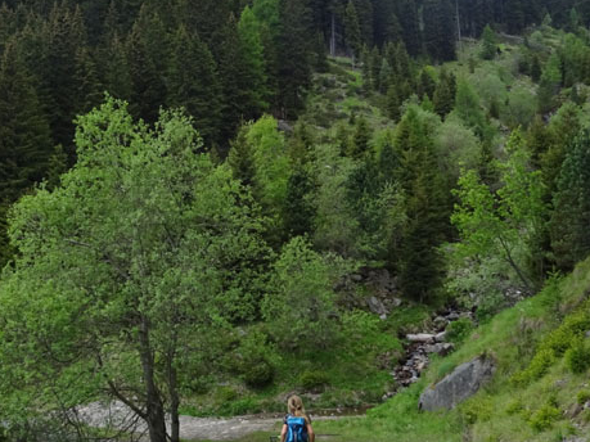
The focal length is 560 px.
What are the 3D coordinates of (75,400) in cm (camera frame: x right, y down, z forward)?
(-668, 544, 1631)

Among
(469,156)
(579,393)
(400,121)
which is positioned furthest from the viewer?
(400,121)

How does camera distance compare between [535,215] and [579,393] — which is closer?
[579,393]

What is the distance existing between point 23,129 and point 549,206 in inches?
1879

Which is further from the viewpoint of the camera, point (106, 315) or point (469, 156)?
point (469, 156)

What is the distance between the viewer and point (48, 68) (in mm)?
64185

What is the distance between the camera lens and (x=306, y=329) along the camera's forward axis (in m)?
31.4

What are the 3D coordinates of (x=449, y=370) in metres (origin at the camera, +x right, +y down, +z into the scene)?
(5.74, 5.68, 21.91)

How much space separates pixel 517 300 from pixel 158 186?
23801 millimetres

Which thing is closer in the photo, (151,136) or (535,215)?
(151,136)

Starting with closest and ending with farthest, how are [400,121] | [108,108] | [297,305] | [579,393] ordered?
[579,393] < [108,108] < [297,305] < [400,121]

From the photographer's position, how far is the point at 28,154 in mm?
53806

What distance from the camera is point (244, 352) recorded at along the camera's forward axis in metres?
30.0

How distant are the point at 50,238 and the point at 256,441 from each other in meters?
10.7

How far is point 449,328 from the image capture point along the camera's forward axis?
38.9m

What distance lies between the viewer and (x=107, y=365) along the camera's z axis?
1683 centimetres

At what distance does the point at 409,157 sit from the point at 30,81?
135 feet

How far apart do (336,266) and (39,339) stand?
2267 centimetres

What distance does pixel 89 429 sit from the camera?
771 inches

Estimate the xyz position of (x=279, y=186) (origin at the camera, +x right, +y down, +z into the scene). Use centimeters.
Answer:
(-139, -274, 4617)

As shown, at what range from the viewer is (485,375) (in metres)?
19.1

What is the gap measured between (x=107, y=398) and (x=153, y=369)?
183cm

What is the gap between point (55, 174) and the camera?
158ft
